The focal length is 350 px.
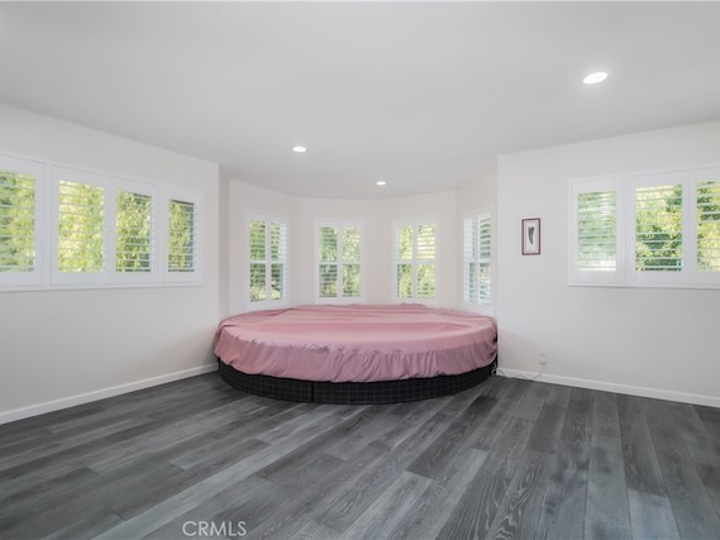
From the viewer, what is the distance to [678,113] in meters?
2.81

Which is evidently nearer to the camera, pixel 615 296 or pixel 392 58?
pixel 392 58

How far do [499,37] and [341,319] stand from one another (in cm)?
332

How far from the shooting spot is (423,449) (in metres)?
2.33

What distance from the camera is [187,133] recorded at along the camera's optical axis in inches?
127

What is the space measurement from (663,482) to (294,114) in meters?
3.40

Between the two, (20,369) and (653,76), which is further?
(20,369)

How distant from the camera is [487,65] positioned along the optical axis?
6.97 ft

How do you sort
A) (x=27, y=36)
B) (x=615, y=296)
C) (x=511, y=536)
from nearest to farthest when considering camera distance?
(x=511, y=536) → (x=27, y=36) → (x=615, y=296)

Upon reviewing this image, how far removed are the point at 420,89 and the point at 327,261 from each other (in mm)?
3947

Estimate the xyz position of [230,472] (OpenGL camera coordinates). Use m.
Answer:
(-0.75, -1.18, -2.06)

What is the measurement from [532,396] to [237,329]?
3.02m

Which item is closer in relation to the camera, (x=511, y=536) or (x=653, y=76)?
(x=511, y=536)

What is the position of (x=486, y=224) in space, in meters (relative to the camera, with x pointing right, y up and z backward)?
(1.68, 0.60, -4.64)

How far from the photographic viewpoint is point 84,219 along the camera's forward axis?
312 cm

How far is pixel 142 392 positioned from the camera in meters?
3.39

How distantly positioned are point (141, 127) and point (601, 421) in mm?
4517

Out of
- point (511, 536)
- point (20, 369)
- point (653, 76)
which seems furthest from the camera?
point (20, 369)

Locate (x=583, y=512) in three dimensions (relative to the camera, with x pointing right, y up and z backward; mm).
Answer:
(1090, -1181, -1698)

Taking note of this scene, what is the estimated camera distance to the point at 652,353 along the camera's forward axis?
126 inches

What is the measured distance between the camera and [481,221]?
4.73 meters

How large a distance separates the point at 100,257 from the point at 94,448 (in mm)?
1676

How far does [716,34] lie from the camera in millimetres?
1865
